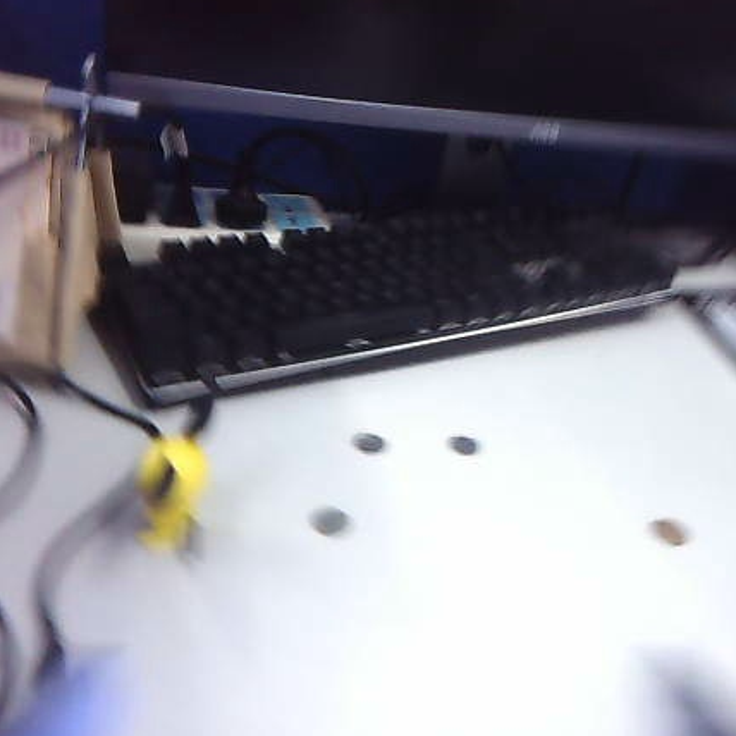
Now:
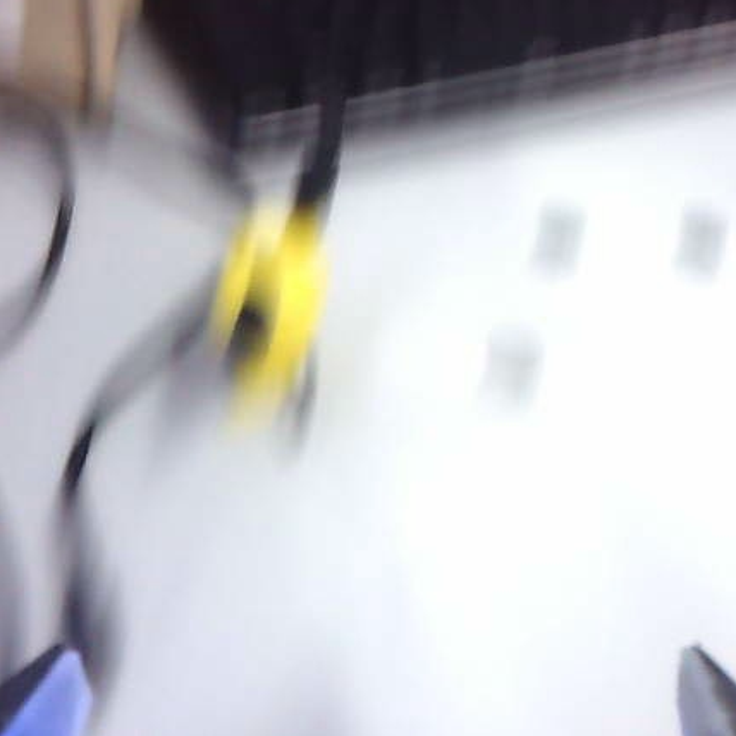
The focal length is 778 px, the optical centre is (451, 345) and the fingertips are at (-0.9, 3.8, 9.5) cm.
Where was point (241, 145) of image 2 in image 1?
[153, 402]
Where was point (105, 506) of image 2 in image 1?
[66, 606]
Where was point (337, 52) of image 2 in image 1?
[220, 345]
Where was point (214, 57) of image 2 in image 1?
[137, 351]
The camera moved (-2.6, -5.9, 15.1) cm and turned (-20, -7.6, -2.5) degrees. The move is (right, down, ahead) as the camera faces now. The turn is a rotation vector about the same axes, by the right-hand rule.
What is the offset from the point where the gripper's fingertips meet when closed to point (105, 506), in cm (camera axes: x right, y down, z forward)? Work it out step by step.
Same point in image 1: (66, 606)
Lens distortion: small
Corrected for the turn = (66, 606) rotated by (20, 7.6, 2.5) degrees = (198, 306)
Parallax in y = 306 − 506 = -200 px
Pixels from centre = 306 − 345 = -39 px
Depth = (focal length × move down − pixels from centre × move ahead) ÷ parallax = (778 × (-5.9) − (-39) × 15.1) ÷ (-200) = (-4590.2 − (-588.9)) ÷ (-200) = -4001.3 ÷ (-200) = 20.0 cm
Right of the camera = (x − centre x) × depth ÷ focal length = (105 − 451) × 20.0 ÷ 778 = -8.9 cm
Down from the camera = (y − centre y) × depth ÷ focal length = (506 − 345) × 20.0 ÷ 778 = 4.1 cm
Offset = (right, down, depth) − fingertips = (-8.9, 4.1, 20.0) − (-0.9, 3.8, 9.5) = (-8.0, 0.3, 10.5) cm
Between the fingers? no
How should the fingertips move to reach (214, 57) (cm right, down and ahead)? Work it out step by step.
Same point in image 1: (137, 351)
Lens distortion: small, but the shift is too small to rely on once the turn is undone
Estimated depth ≈ 28.5 cm
Right of the camera = (x − centre x) × depth ÷ focal length = (214 − 451) × 28.5 ÷ 778 = -8.7 cm
Down from the camera = (y − centre y) × depth ÷ focal length = (57 − 345) × 28.5 ÷ 778 = -10.6 cm
Offset = (right, down, depth) − fingertips = (-8.7, -10.6, 28.5) − (-0.9, 3.8, 9.5) = (-7.8, -14.4, 19.0) cm
Between the fingers? no
